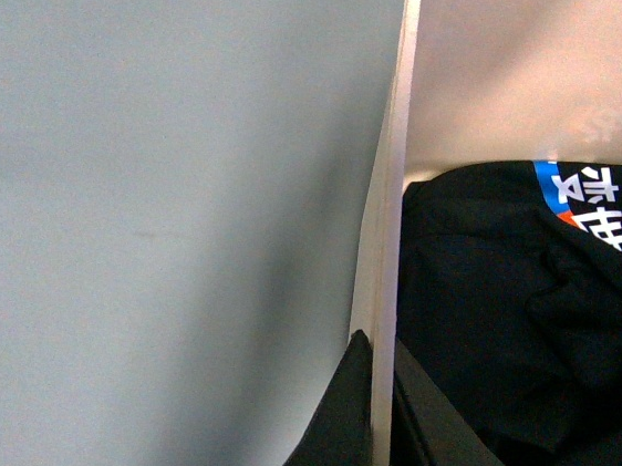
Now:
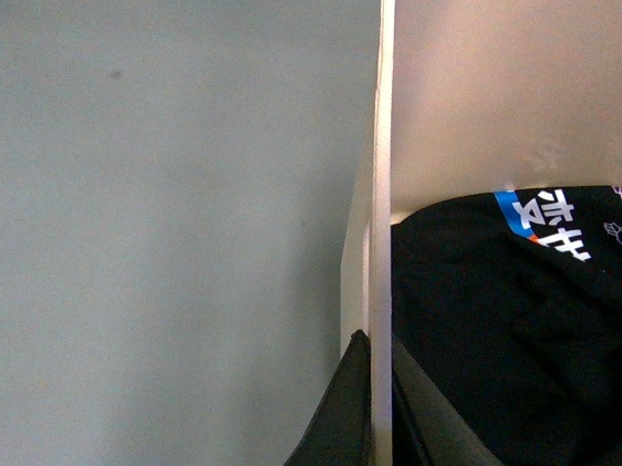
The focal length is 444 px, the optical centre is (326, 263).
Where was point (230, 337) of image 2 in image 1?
[303, 151]
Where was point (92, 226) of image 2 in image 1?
[164, 15]
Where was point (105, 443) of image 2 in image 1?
[174, 235]
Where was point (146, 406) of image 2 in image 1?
[214, 207]
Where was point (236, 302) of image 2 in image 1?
[311, 116]
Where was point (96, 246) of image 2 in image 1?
[168, 37]
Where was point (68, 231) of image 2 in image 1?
[138, 18]
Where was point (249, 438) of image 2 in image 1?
[313, 251]
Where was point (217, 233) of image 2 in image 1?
[298, 39]
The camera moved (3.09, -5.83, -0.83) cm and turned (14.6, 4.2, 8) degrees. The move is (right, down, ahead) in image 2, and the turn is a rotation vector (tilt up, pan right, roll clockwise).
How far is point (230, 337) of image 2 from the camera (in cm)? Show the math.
Match in image 1: (303, 151)
Lens distortion: small
With the camera's turn undone = (303, 151) rotated by (-14.6, -4.2, -8) degrees = (264, 272)
Shift in y = 272 − 337 = -65 px
Pixels from centre = 272 − 263 = 9 px
Depth = (focal length × move down − pixels from centre × move ahead) / shift = (444 × (-5.83) − 9 × (-0.83)) / (-65) = (-2588.52 − (-7.47)) / (-65) = -2581.05 / (-65) = 39.7 cm
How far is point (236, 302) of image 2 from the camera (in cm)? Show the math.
Match in image 1: (311, 116)
Lens distortion: small
With the camera's turn undone = (311, 116) rotated by (-14.6, -4.2, -8) degrees = (268, 239)
Shift in y = 239 − 302 = -63 px
Pixels from centre = 239 − 263 = -24 px
Depth = (focal length × move down − pixels from centre × move ahead) / shift = (444 × (-5.83) − (-24) × (-0.83)) / (-63) = (-2588.52 − 19.92) / (-63) = -2608.44 / (-63) = 41.4 cm
